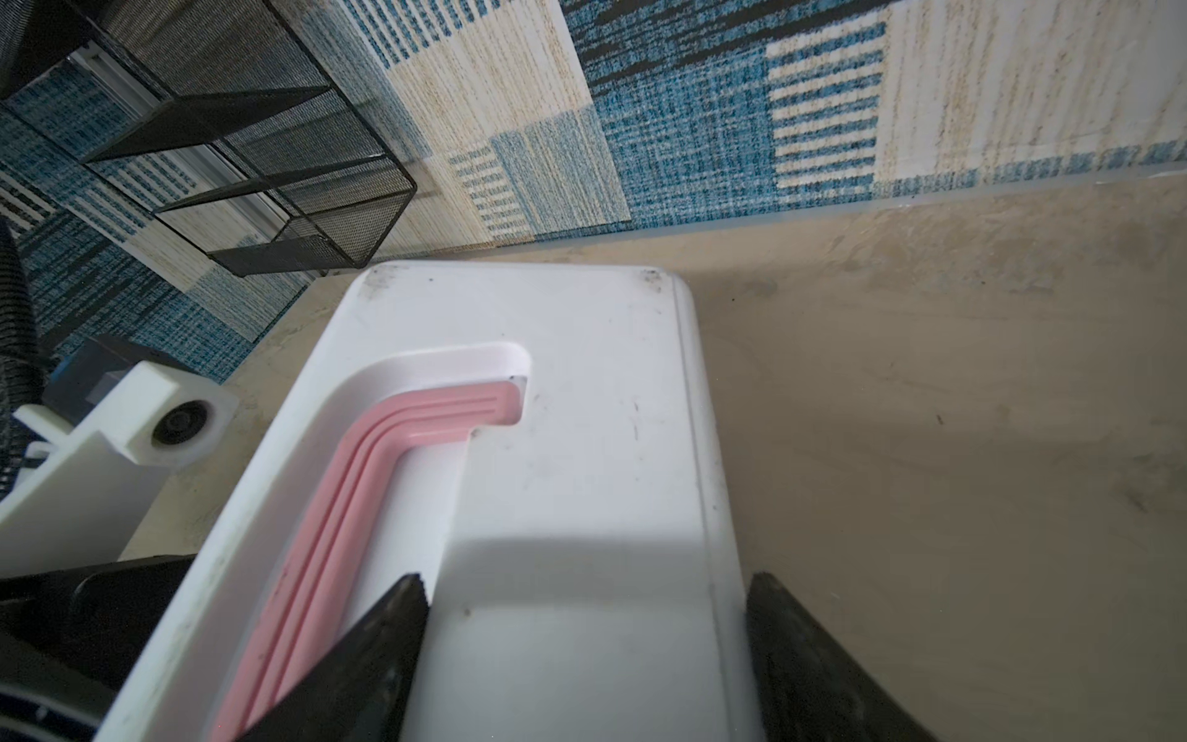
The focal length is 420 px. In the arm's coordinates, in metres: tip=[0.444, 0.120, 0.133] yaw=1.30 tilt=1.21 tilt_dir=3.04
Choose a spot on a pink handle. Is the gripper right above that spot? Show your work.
Pink handle: pixel (359, 489)
Going straight down, the gripper lands at: (582, 605)
Gap right in the picture ≈ -0.075 m
Gap up in the picture ≈ 0.037 m
Picture right, in the arm's axes = (cos(yaw), sin(yaw)) = (cos(1.30), sin(1.30)) = (0.267, 0.964)
Picture up, in the arm's axes = (-sin(yaw), cos(yaw)) = (-0.964, 0.267)
Move = gap right · picture right + gap up · picture up = -0.075 · (0.267, 0.964) + 0.037 · (-0.964, 0.267) = (-0.056, -0.062) m
New position = tip + move = (0.444, 0.120) + (-0.056, -0.062) = (0.388, 0.058) m
Distance to move = √((-0.056)² + (-0.062)²) = 0.084 m
Lined up (within 0.02 m)? 0.084 ≥ 0.02, so no
